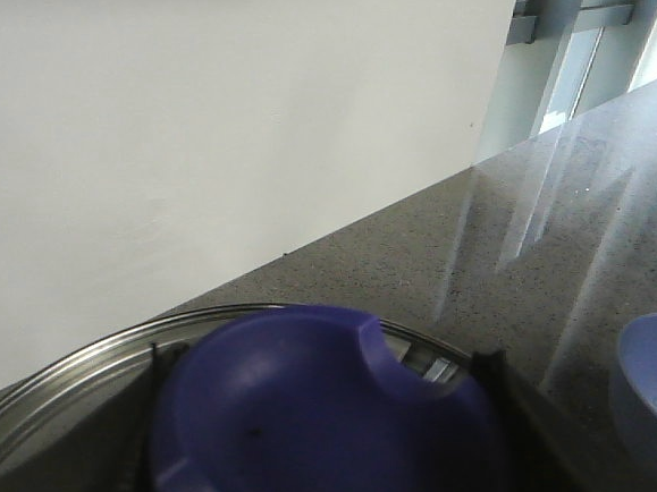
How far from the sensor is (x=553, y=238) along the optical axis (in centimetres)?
60.6

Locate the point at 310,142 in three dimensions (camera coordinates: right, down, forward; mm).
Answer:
(-15, -88, 473)

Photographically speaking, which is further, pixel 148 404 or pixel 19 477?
pixel 148 404

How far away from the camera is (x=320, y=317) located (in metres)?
0.111

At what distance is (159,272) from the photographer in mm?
411

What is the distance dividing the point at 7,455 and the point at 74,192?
0.185 m

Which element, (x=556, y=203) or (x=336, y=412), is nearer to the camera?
(x=336, y=412)

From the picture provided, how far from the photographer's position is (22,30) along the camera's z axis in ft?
0.886

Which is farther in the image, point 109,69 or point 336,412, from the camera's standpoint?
point 109,69

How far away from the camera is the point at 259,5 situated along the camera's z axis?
36.8 cm

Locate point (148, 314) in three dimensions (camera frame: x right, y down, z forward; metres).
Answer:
(-0.134, 0.051, 0.422)

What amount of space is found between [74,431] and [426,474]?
53 mm

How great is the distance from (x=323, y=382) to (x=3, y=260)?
0.920 ft

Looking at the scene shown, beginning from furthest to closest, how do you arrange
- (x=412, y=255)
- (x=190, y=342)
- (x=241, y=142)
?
(x=412, y=255), (x=241, y=142), (x=190, y=342)

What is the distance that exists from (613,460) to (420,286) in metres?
0.434

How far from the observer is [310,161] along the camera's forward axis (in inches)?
19.10

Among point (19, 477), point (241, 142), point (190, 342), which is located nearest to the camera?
point (19, 477)

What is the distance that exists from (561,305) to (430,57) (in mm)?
268

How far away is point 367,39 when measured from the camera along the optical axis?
0.466 m

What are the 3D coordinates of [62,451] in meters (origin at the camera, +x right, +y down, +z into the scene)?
(-0.033, 0.026, 0.072)

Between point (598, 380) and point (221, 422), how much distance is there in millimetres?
404

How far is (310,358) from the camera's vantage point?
0.107 meters

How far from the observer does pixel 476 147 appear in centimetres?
73.7
